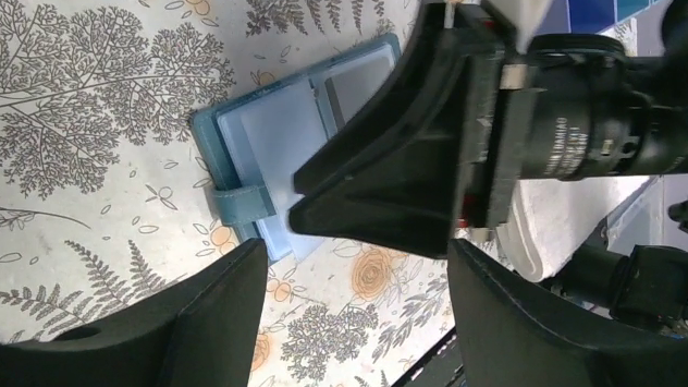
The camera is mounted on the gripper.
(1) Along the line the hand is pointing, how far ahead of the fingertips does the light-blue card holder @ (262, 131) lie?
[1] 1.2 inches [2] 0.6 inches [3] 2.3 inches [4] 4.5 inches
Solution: 4
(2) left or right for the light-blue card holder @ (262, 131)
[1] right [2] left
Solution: 2
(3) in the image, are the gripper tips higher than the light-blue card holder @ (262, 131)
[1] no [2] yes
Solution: 1
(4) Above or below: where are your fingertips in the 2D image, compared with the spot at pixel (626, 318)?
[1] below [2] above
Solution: 2
